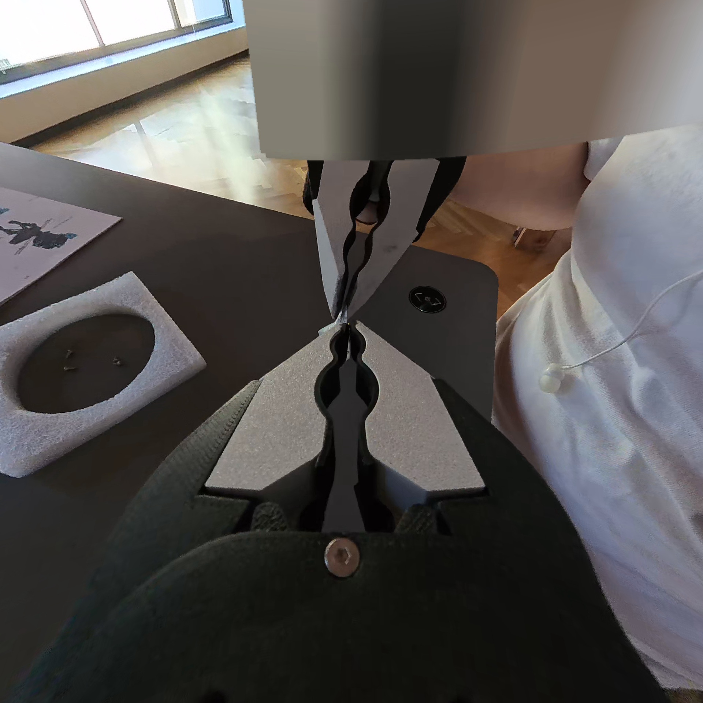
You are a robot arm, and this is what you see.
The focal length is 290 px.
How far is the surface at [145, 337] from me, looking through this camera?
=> The surface at [145, 337] sits about 23.2 centimeters away.
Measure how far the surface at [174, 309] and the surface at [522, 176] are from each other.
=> 33.8 centimeters
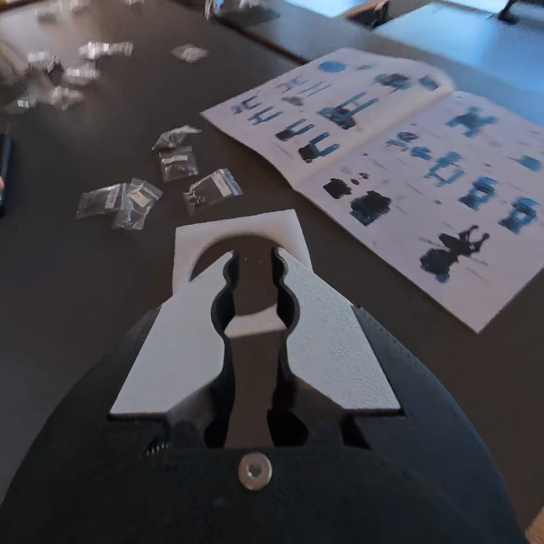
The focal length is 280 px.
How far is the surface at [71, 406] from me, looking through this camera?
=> The surface at [71, 406] sits about 6.2 centimeters away.
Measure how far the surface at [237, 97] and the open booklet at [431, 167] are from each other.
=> 28.5 centimeters
